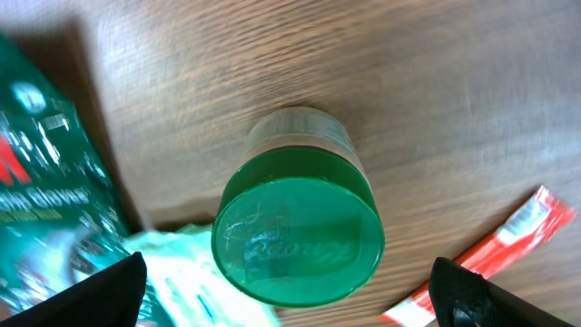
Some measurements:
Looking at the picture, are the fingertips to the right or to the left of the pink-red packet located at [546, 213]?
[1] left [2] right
1

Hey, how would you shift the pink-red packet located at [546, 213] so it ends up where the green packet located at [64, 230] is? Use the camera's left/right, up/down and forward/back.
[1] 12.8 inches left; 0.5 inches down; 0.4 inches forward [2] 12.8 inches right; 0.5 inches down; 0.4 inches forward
1

